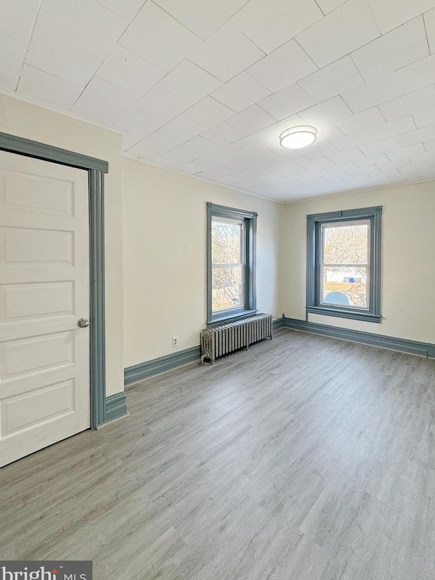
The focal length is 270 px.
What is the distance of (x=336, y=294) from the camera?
208 inches

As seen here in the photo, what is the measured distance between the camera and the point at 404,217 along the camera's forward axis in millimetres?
4271

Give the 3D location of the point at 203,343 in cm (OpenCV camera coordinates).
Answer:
(-22, 81, 400)

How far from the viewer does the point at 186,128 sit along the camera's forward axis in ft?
8.14

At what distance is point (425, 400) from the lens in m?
2.84

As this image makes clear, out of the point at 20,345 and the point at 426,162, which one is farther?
the point at 426,162

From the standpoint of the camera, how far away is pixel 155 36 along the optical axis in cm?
147

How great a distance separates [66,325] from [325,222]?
16.0 ft

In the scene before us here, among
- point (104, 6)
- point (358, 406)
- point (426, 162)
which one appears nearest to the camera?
point (104, 6)

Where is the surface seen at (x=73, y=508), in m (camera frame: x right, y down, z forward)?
(-0.87, 1.32, 1.62)

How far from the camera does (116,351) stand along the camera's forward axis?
8.37ft

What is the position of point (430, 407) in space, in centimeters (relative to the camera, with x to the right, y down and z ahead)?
(219, 122, 271)

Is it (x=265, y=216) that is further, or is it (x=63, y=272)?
(x=265, y=216)

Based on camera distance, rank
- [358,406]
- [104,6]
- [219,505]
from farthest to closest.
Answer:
[358,406], [219,505], [104,6]

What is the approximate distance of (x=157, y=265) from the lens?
3.46 metres

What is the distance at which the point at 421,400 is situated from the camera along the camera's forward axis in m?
2.86

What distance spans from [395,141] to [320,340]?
11.1ft

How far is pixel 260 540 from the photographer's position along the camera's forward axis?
1411mm

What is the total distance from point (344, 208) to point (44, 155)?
470cm

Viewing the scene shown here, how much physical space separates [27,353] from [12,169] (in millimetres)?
1361

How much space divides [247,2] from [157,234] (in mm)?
2432

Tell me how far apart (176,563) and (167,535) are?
0.15m

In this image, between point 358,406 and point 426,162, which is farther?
point 426,162
